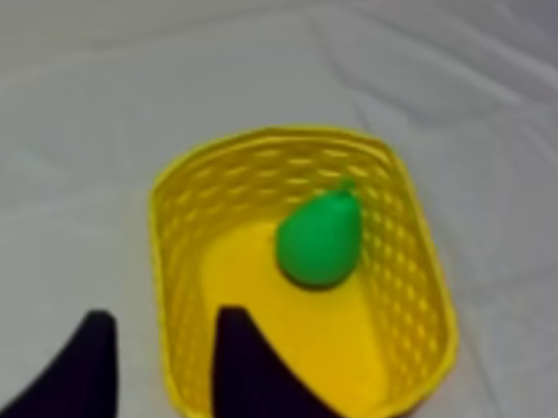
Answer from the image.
depth to the pear = 18 inches
